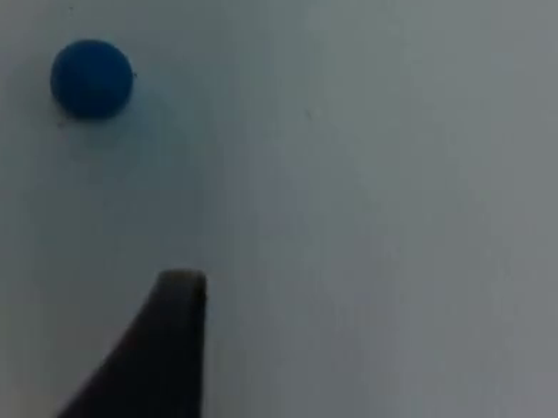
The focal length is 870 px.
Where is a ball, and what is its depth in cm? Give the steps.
Position in the image: (92, 80)
Endpoints: (50, 79), (133, 79)
Apparent size = 133 - 50 = 83 px
True size: about 4.3 cm
Depth = focal length * true size / apparent size = 870 * 4.3 / 83 = 45.1 cm
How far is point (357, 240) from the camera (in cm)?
44.4
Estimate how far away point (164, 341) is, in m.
0.094
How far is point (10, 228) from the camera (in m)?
0.450
